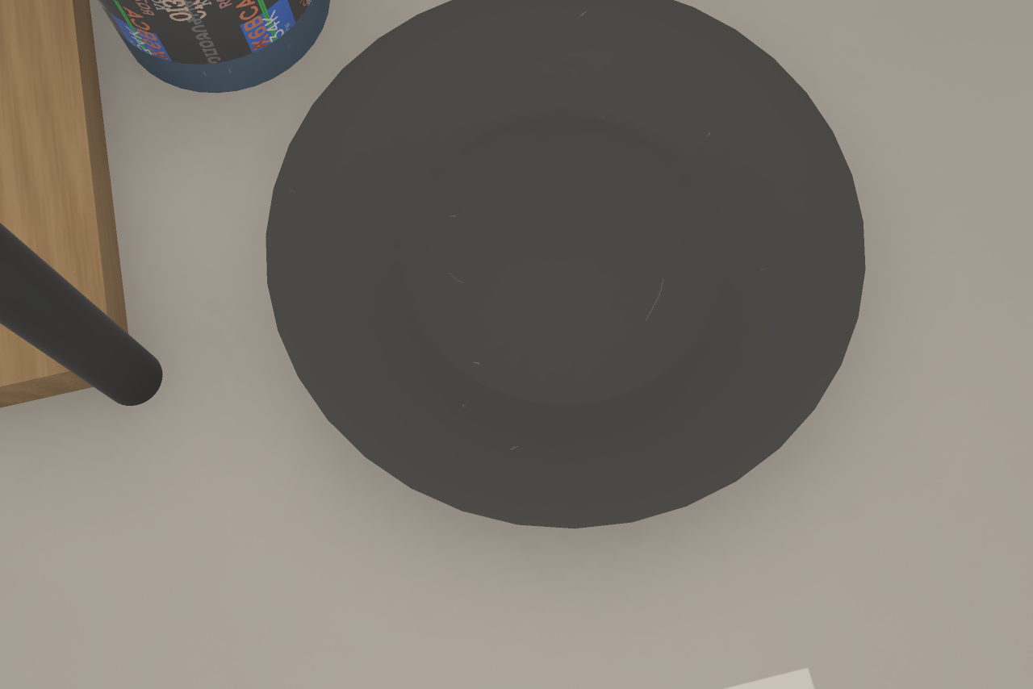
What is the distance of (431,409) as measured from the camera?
0.856 ft

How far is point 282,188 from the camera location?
0.273 m

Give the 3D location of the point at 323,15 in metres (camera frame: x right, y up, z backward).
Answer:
(-0.059, 0.101, -0.310)

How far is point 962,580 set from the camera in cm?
25.6

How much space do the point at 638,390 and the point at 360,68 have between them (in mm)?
120

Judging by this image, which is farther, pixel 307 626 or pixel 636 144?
pixel 636 144

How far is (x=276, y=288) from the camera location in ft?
0.866

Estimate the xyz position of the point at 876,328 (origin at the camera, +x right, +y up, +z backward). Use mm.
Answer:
(99, 4, -278)

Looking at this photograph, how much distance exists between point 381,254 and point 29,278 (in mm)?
98

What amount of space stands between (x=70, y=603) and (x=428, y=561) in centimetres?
9.2

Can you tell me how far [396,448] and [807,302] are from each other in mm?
113

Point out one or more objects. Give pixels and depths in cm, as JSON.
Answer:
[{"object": "plate", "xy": [565, 256], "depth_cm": 28.2}]

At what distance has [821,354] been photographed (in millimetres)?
257

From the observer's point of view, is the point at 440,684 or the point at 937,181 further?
the point at 937,181

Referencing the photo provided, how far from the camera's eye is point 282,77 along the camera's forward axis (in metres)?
0.306

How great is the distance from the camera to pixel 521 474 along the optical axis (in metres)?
0.252

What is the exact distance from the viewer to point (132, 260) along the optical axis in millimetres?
288

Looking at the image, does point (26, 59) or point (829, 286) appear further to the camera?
point (26, 59)
